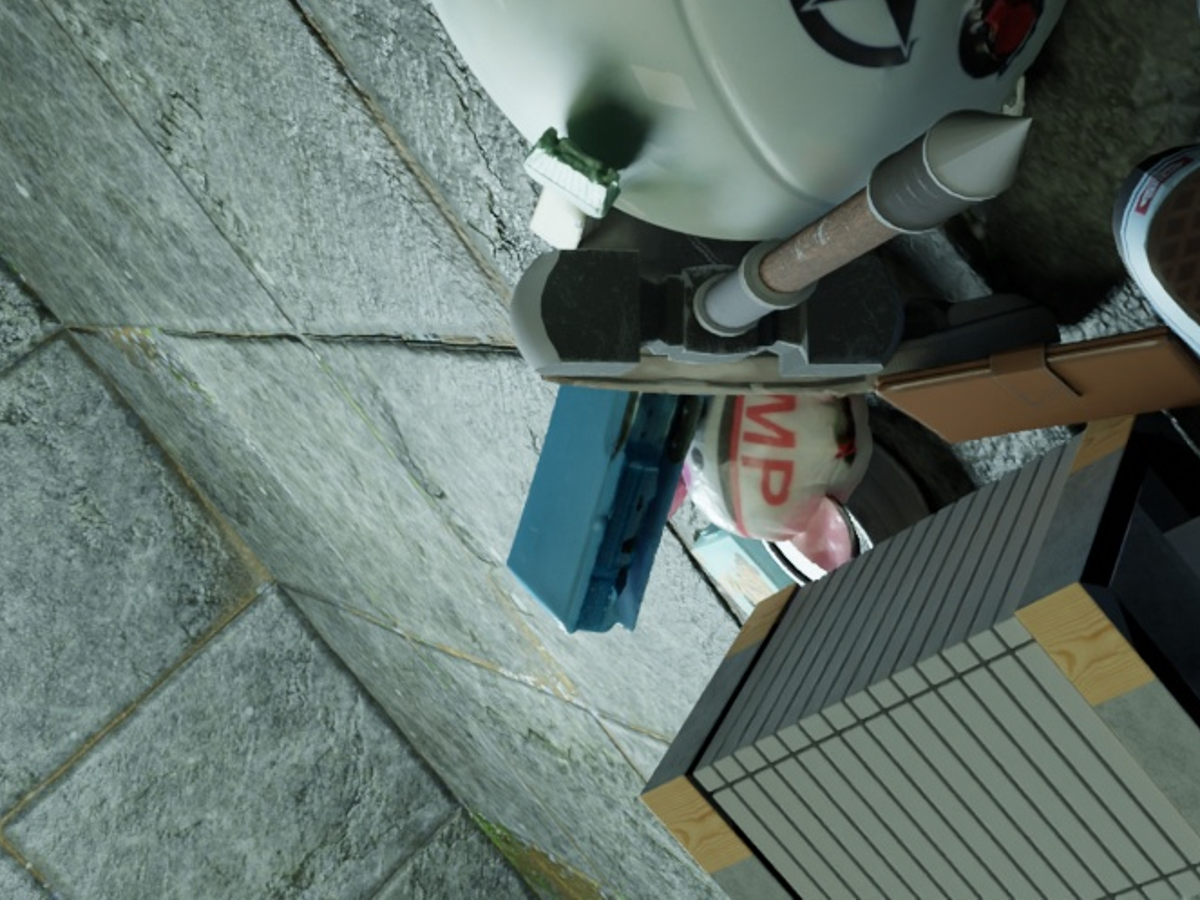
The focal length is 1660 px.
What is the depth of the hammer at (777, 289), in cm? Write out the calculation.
Edge pixels: (511, 319), (1027, 138)
True span across the view ~ 17.1 cm
Span in pixels = sqrt((1027 - 511)**2 + (319 - 138)**2) = 547 px
Depth = focal length * true span / span in pixels = 1660 * 17.1 / 547 = 51.9 cm
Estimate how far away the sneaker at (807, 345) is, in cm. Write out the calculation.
Edge pixels: (519, 283), (1056, 342)
True span across the view ~ 24.1 cm
Span in pixels = sqrt((1056 - 519)**2 + (342 - 283)**2) = 540 px
Depth = focal length * true span / span in pixels = 1660 * 24.1 / 540 = 74.1 cm
